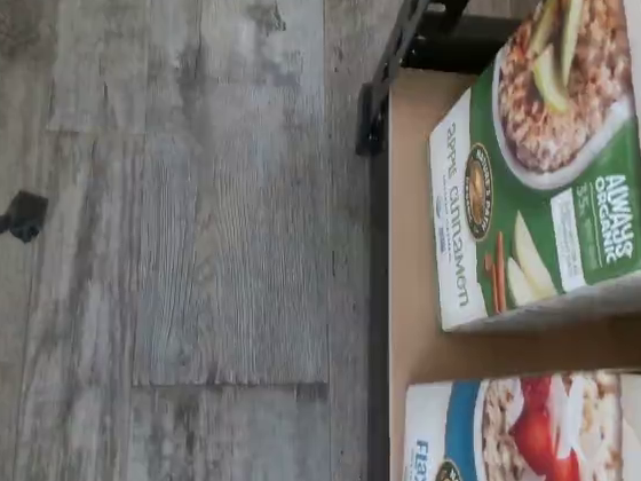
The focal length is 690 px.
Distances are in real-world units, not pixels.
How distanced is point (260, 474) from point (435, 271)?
0.18 m

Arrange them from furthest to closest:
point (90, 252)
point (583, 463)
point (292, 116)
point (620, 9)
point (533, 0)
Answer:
1. point (533, 0)
2. point (292, 116)
3. point (90, 252)
4. point (620, 9)
5. point (583, 463)

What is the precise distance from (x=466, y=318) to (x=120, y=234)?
0.829ft

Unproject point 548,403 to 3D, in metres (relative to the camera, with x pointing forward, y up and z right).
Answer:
(0.238, -0.057, 0.080)

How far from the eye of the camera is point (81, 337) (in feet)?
1.53

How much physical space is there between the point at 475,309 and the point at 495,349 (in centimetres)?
7.1

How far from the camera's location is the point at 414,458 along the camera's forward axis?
0.35 m

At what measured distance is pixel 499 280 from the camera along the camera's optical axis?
0.32 meters

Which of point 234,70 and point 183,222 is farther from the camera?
point 234,70

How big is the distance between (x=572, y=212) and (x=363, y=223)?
25.8 cm

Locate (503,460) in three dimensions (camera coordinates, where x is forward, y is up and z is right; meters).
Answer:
(0.266, -0.086, 0.071)

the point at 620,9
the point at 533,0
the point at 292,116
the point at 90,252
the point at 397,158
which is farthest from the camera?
the point at 533,0

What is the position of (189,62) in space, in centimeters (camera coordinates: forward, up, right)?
(52.5, 13.3, -9.8)

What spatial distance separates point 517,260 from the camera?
30.2cm

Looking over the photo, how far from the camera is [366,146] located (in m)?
0.51

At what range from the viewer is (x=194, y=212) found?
49.6 cm

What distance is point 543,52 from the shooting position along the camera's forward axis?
0.930ft

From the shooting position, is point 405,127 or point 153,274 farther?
point 153,274

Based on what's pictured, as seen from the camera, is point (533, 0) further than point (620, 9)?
Yes

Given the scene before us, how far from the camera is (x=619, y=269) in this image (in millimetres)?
229

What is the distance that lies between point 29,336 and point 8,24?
0.755ft

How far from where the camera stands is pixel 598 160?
0.789 ft

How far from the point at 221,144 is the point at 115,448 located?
223 millimetres
